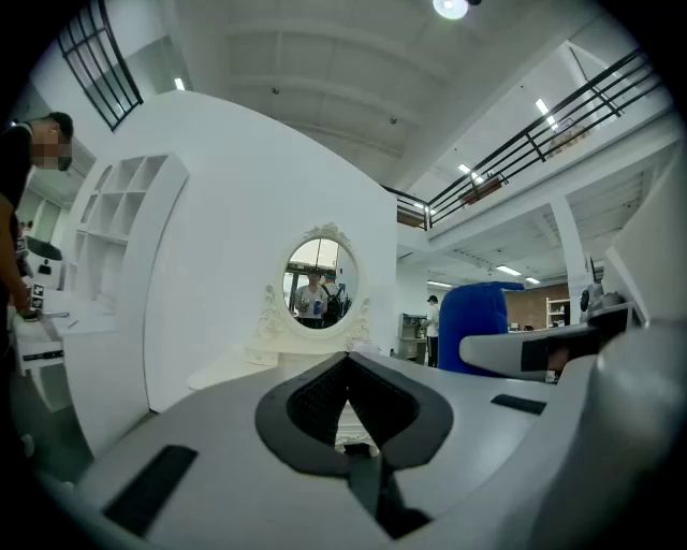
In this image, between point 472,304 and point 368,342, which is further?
point 368,342

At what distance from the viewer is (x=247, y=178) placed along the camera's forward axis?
0.91 m

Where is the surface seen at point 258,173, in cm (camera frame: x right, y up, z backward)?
(-60.0, 68.4, -93.5)

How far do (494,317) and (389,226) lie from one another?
1.15m

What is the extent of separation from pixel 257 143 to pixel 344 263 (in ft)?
3.86

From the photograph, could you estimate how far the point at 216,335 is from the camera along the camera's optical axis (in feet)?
2.36

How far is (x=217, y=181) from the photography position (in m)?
0.85

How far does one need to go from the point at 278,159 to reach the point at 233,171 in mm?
334

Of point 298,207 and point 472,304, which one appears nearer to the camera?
point 472,304

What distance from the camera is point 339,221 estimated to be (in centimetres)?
103.0

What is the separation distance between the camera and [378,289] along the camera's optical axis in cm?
102.6

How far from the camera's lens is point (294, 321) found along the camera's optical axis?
84.3 cm

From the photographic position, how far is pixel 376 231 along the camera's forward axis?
111.2 cm

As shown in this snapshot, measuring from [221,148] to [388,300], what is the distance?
168.6cm

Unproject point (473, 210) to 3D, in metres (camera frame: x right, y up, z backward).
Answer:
(2.247, 1.101, -2.302)

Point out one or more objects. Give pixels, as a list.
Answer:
- mirror (318, 284)

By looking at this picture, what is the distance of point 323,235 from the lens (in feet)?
3.24

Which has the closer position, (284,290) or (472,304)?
(472,304)
